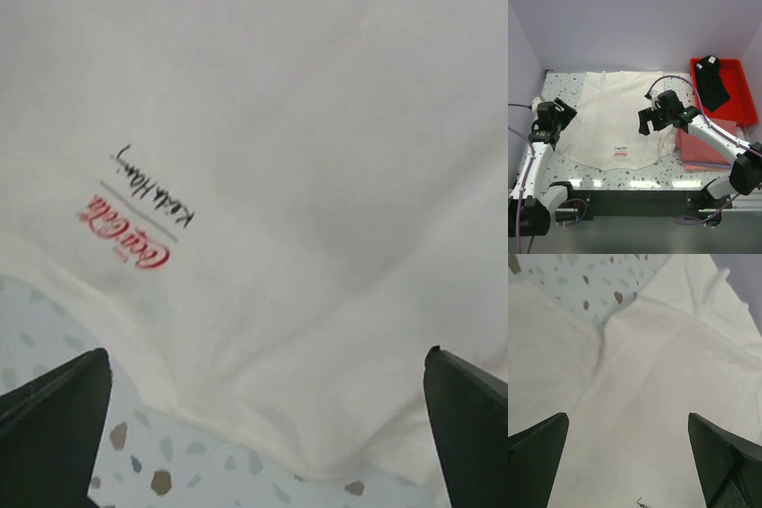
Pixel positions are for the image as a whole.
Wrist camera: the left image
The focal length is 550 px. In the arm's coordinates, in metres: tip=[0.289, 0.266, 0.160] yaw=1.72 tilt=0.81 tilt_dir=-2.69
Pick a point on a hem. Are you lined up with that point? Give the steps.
Hem: pixel (290, 457)
Going straight down, the gripper lands at: (351, 301)
Offset right in the picture ≈ -0.034 m
Offset up in the picture ≈ -0.094 m
Picture right, in the arm's axes = (cos(yaw), sin(yaw)) = (cos(1.72), sin(1.72)) = (-0.149, 0.989)
Picture up, in the arm's axes = (-sin(yaw), cos(yaw)) = (-0.989, -0.149)
Move = offset right × picture right + offset up × picture up = -0.034 × (-0.149, 0.989) + (-0.094) × (-0.989, -0.149) = (0.098, -0.020) m
Goal = tip + move = (0.289, 0.266) + (0.098, -0.020) = (0.387, 0.246) m
Length of the move = √(0.098² + (-0.020)²) = 0.100 m
Lined up (within 0.02 m)? 0.100 ≥ 0.02, so no
